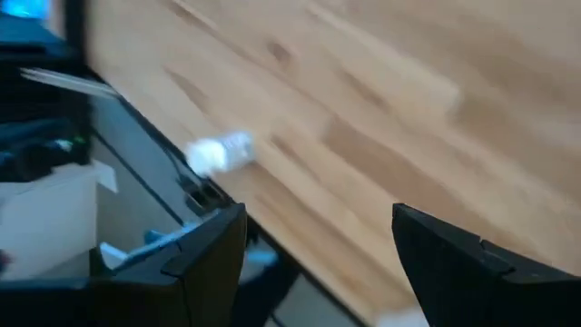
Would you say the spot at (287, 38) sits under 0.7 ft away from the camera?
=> no
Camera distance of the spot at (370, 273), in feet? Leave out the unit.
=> 1.3
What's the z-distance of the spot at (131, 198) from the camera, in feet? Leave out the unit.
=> 8.8
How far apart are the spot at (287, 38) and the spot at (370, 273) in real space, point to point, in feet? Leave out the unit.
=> 1.0
